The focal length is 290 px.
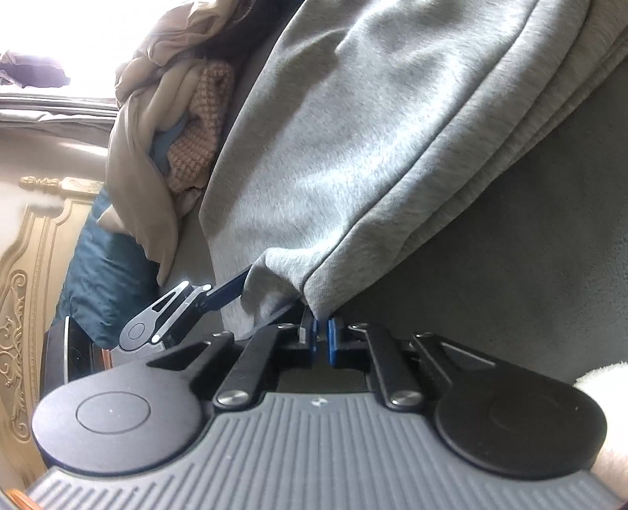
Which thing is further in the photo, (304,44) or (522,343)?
(304,44)

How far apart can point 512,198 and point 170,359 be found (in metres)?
0.17

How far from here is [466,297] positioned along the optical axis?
5.86 inches

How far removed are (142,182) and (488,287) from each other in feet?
1.61

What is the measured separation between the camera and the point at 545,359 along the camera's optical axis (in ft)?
0.36

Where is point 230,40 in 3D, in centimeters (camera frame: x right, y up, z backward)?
(-13.2, 32.3, -33.8)

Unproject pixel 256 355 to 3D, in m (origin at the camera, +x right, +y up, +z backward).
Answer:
(-0.017, -0.028, -0.079)

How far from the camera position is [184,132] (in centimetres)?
41.8

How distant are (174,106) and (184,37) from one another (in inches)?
4.63

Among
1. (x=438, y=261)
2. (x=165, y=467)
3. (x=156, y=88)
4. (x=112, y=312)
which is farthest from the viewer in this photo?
(x=112, y=312)

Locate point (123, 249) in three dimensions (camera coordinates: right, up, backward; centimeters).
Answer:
(-51.9, 1.8, -65.9)

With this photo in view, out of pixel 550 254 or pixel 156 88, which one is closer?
pixel 550 254

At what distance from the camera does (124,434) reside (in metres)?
0.04

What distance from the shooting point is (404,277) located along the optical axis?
7.07 inches

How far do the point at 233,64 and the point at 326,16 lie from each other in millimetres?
267

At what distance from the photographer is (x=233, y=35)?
33.1 centimetres

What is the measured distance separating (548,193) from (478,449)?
0.13 m

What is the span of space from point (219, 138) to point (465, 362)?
1.478 feet

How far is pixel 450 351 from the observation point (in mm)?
80

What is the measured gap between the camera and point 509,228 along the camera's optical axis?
13.0 centimetres

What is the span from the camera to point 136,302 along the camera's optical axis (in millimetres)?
633

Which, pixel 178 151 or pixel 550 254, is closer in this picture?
pixel 550 254

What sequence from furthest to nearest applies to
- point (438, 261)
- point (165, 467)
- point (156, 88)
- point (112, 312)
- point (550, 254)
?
point (112, 312)
point (156, 88)
point (438, 261)
point (550, 254)
point (165, 467)
